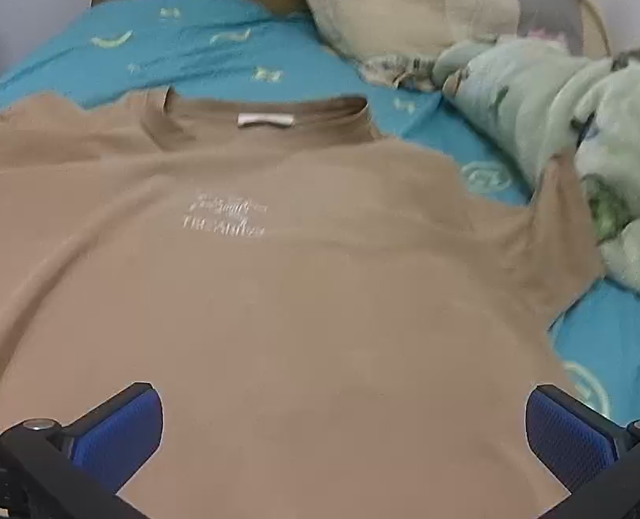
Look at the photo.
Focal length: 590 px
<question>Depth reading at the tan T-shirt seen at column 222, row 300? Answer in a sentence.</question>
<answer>The tan T-shirt seen at column 222, row 300 is at a depth of 368 mm.</answer>
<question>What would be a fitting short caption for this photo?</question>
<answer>Brown T-shirt laid on a bed</answer>
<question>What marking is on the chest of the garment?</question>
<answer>There is small, pale lettering on the chest.</answer>
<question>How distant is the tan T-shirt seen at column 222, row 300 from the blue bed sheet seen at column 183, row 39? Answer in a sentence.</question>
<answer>The 3D distance between the blue bed sheet seen at column 183, row 39 and the tan T-shirt seen at column 222, row 300 comes to 537 mm.</answer>
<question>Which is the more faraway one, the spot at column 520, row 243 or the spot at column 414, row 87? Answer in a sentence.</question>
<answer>Of the spot at column 520, row 243 and the spot at column 414, row 87, the one farther from the camera is the spot at column 414, row 87.</answer>
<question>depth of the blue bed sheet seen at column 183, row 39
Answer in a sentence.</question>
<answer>As far as I can tell, the blue bed sheet seen at column 183, row 39 is 769 mm from the camera.</answer>
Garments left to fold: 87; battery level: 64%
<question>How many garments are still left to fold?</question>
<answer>There are 87 garments left to fold.</answer>
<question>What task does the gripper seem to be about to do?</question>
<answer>Folding a shirt</answer>
